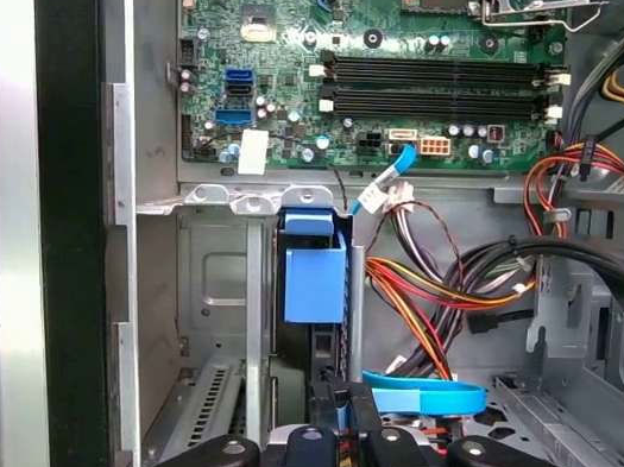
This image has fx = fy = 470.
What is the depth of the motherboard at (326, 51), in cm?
30.0
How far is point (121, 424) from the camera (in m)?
0.157
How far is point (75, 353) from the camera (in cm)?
14.8
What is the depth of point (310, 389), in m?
0.173
